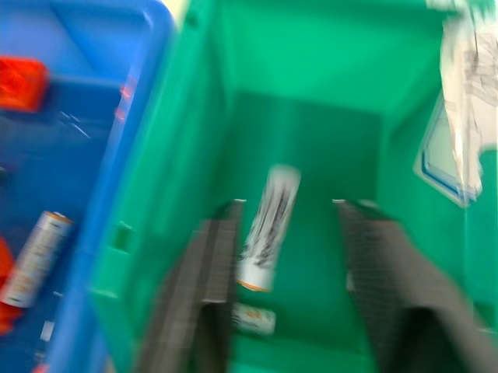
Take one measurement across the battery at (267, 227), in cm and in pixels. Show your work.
Real span ≈ 2.1 cm
Opposite edges: (252, 223), (286, 232)
Apparent span = sqrt((286 - 252)^2 + (232 - 223)^2) = 35 px
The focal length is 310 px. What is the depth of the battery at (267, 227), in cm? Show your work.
Distance = focal length * real span / apparent span = 310 * 2.1 / 35 = 18.6 cm
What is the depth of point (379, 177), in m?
0.211
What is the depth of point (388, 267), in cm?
6.3
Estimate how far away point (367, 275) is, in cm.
7.1
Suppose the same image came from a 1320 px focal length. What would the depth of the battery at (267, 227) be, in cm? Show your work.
Distance = focal length * real span / apparent span = 1320 * 2.1 / 35 = 79.2 cm
